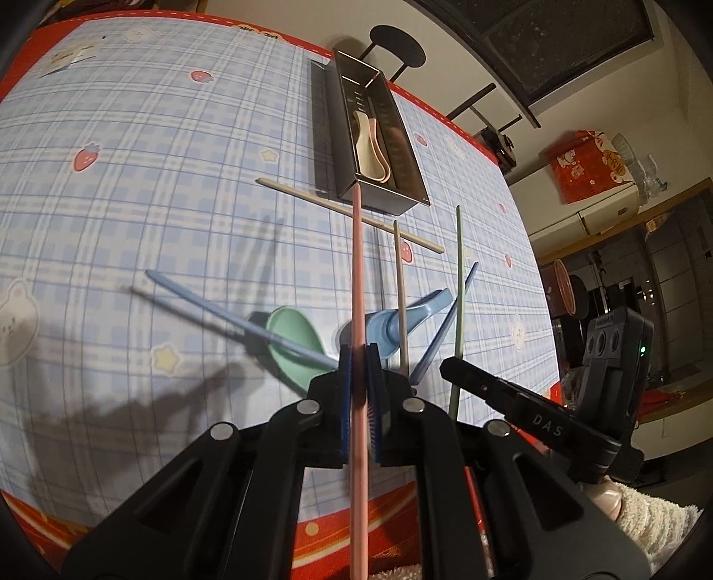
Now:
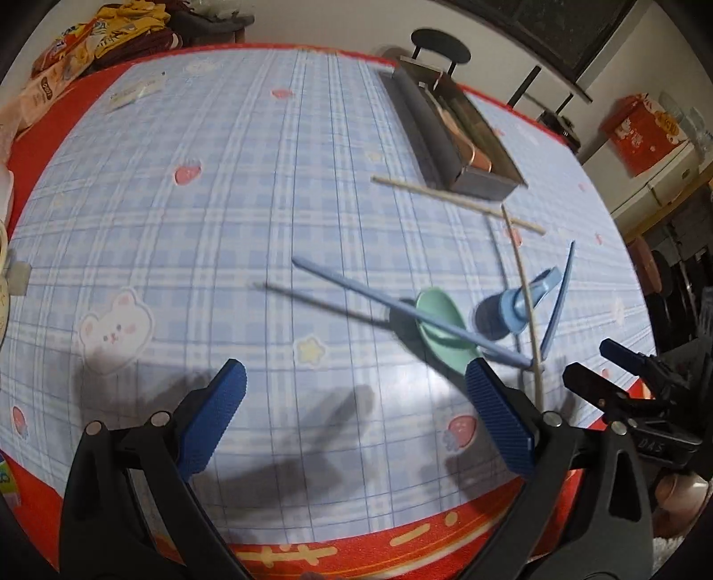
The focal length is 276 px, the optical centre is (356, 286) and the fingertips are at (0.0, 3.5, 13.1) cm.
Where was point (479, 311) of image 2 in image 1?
[345, 330]
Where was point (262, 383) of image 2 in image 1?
[124, 385]
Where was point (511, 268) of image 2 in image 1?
[392, 287]
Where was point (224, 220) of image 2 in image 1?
[105, 215]
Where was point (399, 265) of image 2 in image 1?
[264, 277]
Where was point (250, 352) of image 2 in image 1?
[114, 354]
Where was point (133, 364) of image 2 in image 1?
[24, 357]
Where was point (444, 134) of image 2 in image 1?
[348, 139]
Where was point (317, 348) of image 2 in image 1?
[172, 356]
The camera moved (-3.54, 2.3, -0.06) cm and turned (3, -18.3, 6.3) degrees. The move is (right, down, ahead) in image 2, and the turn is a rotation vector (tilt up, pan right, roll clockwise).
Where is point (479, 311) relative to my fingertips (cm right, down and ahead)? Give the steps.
In image 1: (345, 330)
Lens distortion: too large to triangulate
Depth by eye ≈ 20.7 cm
Right of the camera ≈ 9.9 cm
Down from the camera ≈ 2.0 cm
From the fingertips = (right, down, depth) - fingertips = (9.9, 2.0, 20.7) - (0.0, 3.5, 13.1) = (9.9, -1.5, 7.6) cm
Between the fingers? no
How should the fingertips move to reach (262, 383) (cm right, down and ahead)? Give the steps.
In image 1: (124, 385)
Lens distortion: too large to triangulate
Depth by eye ≈ 14.6 cm
Right of the camera ≈ -5.4 cm
Down from the camera ≈ 5.6 cm
From the fingertips = (right, down, depth) - fingertips = (-5.4, 5.6, 14.6) - (0.0, 3.5, 13.1) = (-5.4, 2.1, 1.5) cm
Between the fingers? no
